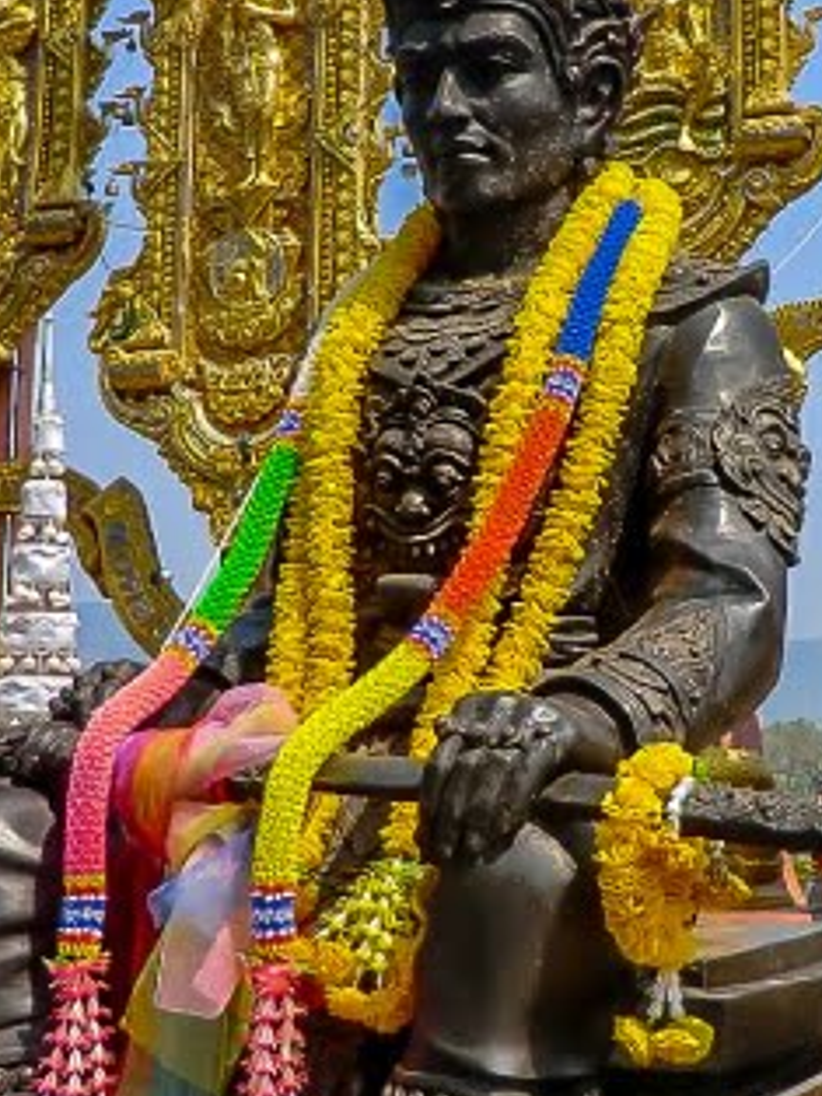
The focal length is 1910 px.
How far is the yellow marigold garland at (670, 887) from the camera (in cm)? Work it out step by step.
Edges: (654, 744), (690, 1069)
Real size ~ 36.0 cm
Apparent size = sqrt((690 - 654)**2 + (1069 - 744)**2) = 327 px
Distance = focal length * real size / apparent size = 1910 * 36.0 / 327 = 210.3 cm
